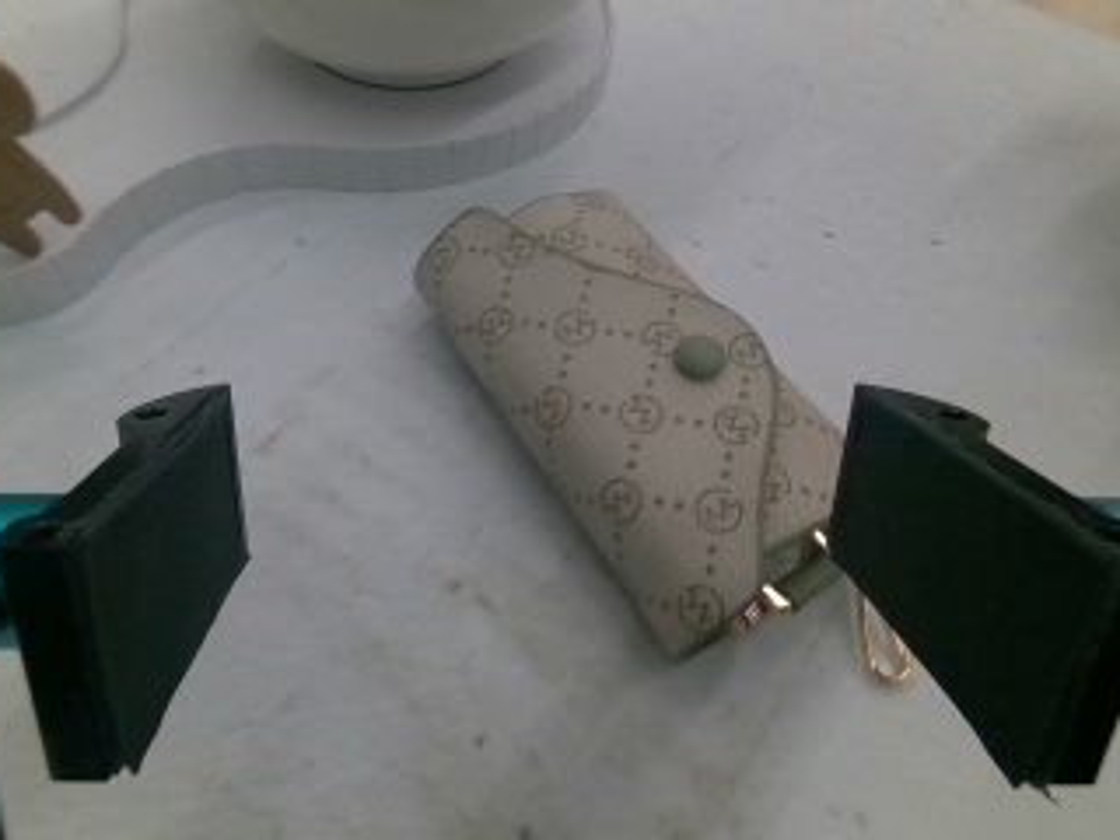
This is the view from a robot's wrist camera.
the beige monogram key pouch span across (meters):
0.05
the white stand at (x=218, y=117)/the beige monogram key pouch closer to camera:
beige monogram key pouch
